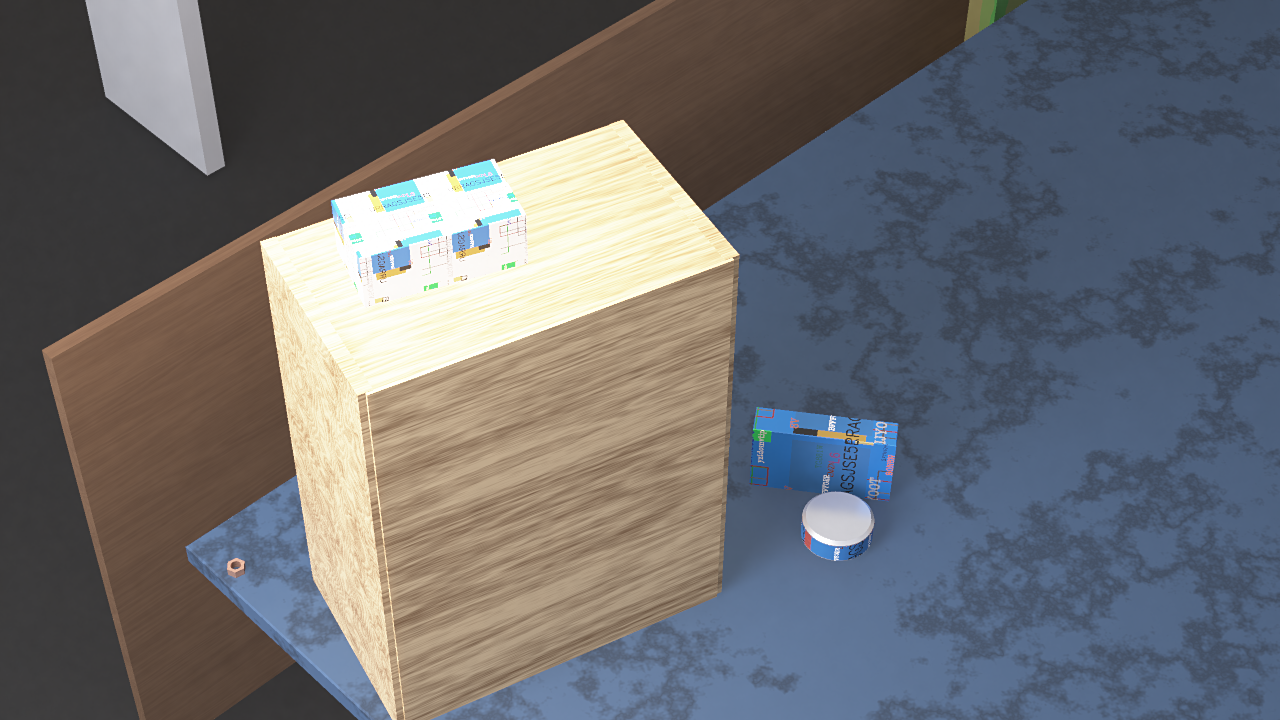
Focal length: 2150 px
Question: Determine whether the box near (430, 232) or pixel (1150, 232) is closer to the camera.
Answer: box near (430, 232)

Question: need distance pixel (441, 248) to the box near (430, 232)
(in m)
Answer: 0.02

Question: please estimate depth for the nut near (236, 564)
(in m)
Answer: 2.51

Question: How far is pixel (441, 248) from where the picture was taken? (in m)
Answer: 2.06

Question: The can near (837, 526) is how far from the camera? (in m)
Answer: 2.52

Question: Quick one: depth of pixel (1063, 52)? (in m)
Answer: 3.24

